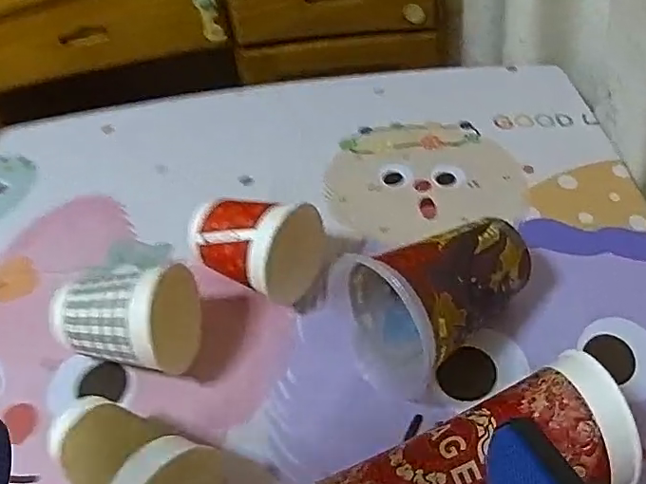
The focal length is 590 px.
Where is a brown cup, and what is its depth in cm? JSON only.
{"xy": [140, 480], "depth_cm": 29.2}
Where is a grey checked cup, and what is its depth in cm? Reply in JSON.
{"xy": [118, 317], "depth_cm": 38.1}
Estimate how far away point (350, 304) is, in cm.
42.5
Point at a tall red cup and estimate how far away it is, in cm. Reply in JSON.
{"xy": [470, 478], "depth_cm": 25.2}
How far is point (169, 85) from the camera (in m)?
1.035
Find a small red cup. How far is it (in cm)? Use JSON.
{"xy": [256, 243], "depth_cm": 40.0}
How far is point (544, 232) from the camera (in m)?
0.434
